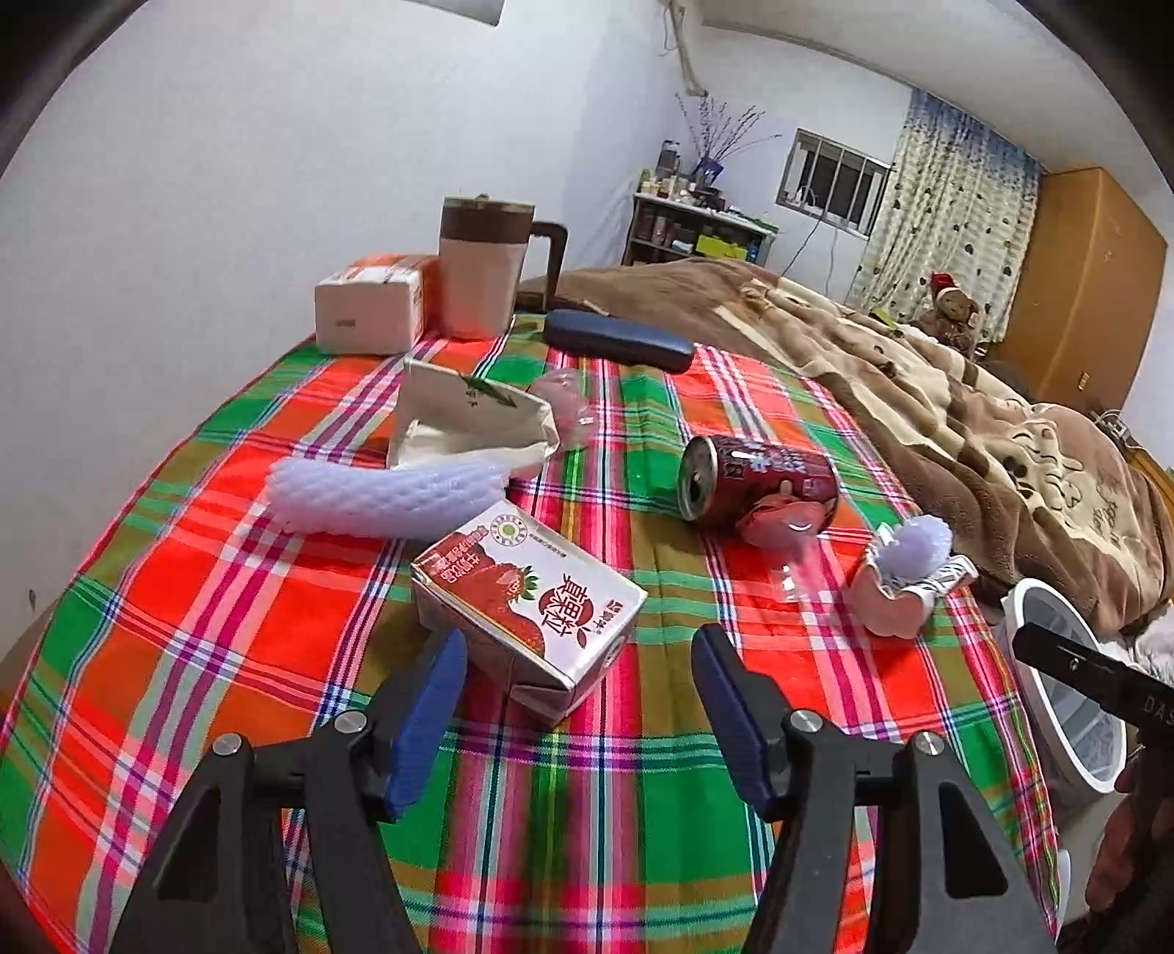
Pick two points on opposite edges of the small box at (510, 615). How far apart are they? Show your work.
True size ≈ 5.6 cm
Opposite edges: (476, 663), (566, 540)
Apparent size = √((566 - 476)² + (663 - 540)²) = 152 px
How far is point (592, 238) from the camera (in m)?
1.78
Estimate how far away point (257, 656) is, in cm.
13.8
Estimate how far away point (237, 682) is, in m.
0.13
